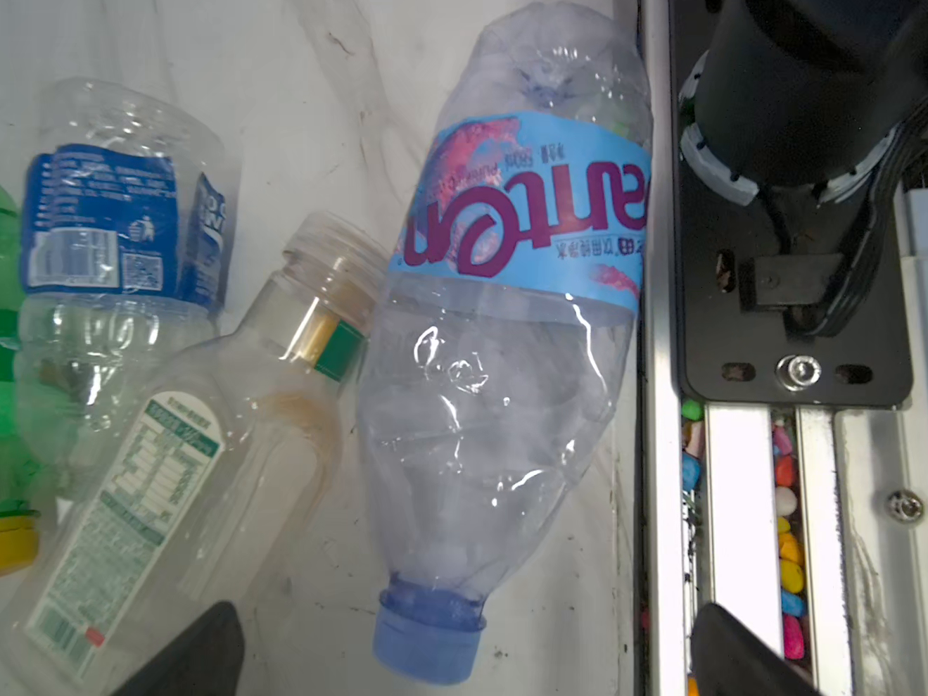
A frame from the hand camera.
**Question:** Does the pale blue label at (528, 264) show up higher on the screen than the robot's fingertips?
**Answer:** Yep.

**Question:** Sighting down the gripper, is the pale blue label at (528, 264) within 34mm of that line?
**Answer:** Nope.

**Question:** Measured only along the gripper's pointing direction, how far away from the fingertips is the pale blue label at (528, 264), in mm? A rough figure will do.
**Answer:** 73mm.

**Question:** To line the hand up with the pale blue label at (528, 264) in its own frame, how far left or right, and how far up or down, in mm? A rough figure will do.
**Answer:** Right: 16mm / up: 49mm.

